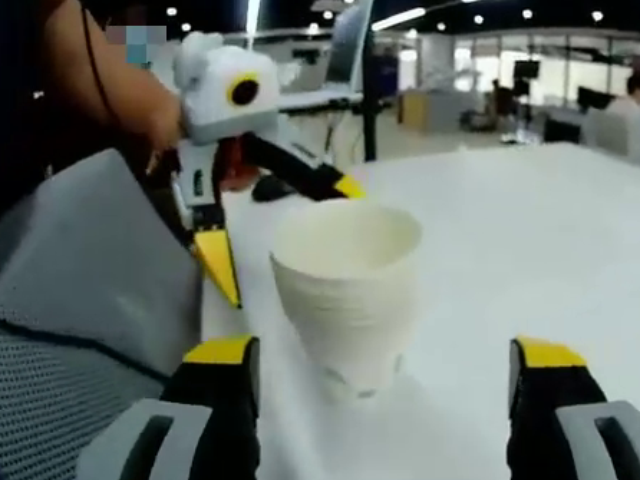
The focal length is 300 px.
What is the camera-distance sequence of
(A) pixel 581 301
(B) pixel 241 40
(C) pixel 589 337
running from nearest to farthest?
(C) pixel 589 337 < (A) pixel 581 301 < (B) pixel 241 40

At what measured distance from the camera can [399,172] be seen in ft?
1.92

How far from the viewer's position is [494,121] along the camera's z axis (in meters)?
4.79

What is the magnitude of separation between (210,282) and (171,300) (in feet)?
0.18

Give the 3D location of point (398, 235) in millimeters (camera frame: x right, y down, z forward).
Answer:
(37, -2, 142)

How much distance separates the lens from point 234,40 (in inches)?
210.38

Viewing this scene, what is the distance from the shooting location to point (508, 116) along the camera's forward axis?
179.25 inches

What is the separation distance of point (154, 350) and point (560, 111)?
5421 mm

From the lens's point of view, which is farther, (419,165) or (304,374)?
(419,165)

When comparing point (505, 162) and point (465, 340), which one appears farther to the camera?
point (505, 162)

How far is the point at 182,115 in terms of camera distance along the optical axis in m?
0.22

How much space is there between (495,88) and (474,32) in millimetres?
1300

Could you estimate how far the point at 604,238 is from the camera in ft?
0.93

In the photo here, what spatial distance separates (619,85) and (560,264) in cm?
589.0

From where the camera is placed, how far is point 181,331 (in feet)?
0.82

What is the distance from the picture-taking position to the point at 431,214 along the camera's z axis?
15.98 inches

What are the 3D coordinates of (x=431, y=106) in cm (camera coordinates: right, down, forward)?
(191.6, -236.8, 474.9)

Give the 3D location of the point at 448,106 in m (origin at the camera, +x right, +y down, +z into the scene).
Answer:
(2.277, -2.428, 4.780)

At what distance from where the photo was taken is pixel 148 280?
0.25 meters

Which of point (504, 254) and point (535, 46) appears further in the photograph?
point (535, 46)

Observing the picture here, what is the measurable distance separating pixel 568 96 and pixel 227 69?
6.29 metres

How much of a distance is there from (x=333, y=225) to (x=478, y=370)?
5.71 inches

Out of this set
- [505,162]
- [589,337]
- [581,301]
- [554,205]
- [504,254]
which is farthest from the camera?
[505,162]
